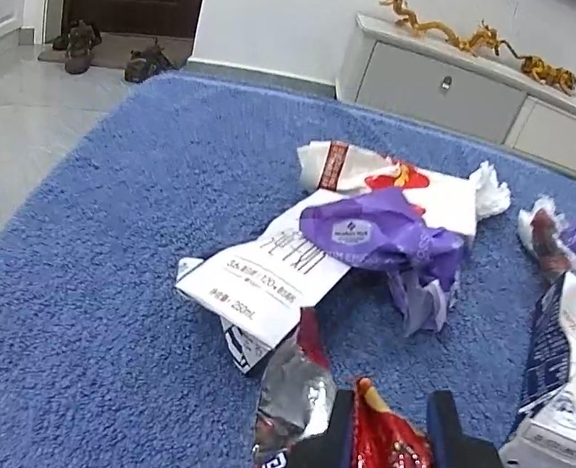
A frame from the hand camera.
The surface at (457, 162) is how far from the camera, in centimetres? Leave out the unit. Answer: 42.9
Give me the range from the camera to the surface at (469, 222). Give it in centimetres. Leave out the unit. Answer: 27.6
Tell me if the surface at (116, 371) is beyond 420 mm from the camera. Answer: nope
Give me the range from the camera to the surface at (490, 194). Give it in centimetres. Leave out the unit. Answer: 32.2
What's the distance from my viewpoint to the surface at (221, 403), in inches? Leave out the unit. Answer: 7.1
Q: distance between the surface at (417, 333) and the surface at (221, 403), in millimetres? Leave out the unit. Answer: 116
